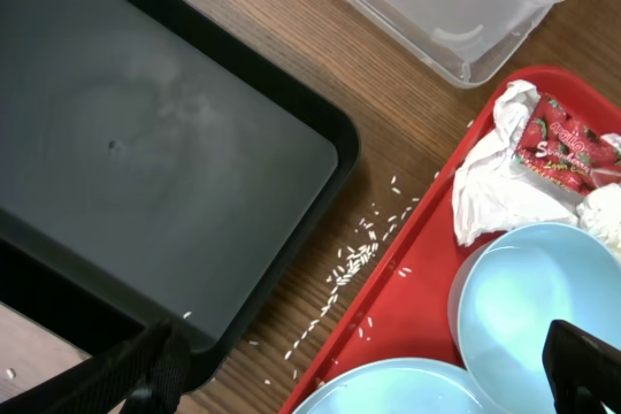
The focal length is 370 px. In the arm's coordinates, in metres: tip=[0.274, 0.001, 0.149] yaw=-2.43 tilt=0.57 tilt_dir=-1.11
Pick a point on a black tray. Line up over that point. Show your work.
Black tray: at (148, 151)
Where the gripper would land: (326, 278)
Gap right in the image: about -0.117 m
Gap up in the image: about 0.082 m
Image right, in the arm's axes = (cos(yaw), sin(yaw)) = (cos(-2.43), sin(-2.43)) = (-0.757, -0.653)
Image up, in the arm's axes = (-sin(yaw), cos(yaw)) = (0.653, -0.757)
Move = gap right * image right + gap up * image up = -0.117 * (-0.757, -0.653) + 0.082 * (0.653, -0.757) = (0.142, 0.014) m
Goal = tip + move = (0.274, 0.001) + (0.142, 0.014) = (0.416, 0.015) m
Length of the move = sqrt(0.142^2 + 0.014^2) = 0.143 m
Lined up before moving (within 0.02 m)? 0.143 >= 0.02, so no
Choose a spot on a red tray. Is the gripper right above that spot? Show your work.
Red tray: at (412, 265)
Where the gripper would land: (326, 278)
Gap right in the image: about 0.059 m
Gap up in the image: about 0.010 m
Image right, in the arm's axes = (cos(yaw), sin(yaw)) = (cos(-2.43), sin(-2.43)) = (-0.757, -0.653)
Image up, in the arm's axes = (-sin(yaw), cos(yaw)) = (0.653, -0.757)
Move = gap right * image right + gap up * image up = 0.059 * (-0.757, -0.653) + 0.010 * (0.653, -0.757) = (-0.038, -0.046) m
Goal = tip + move = (0.274, 0.001) + (-0.038, -0.046) = (0.236, -0.045) m
Length of the move = sqrt((-0.038)^2 + (-0.046)^2) = 0.060 m
Lined up (within 0.02 m)? 0.060 >= 0.02, so no
